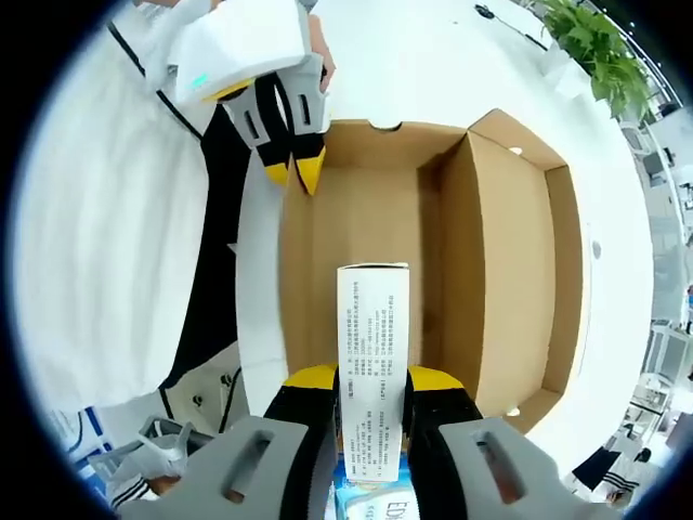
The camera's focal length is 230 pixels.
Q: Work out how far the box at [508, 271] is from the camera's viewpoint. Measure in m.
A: 0.175 m
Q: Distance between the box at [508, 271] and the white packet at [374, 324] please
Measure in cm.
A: 15.4 cm
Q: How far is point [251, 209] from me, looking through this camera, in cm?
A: 25.7 cm
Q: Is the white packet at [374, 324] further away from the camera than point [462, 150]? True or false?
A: False
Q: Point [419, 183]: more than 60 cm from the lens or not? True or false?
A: False
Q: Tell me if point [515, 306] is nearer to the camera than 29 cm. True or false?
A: True
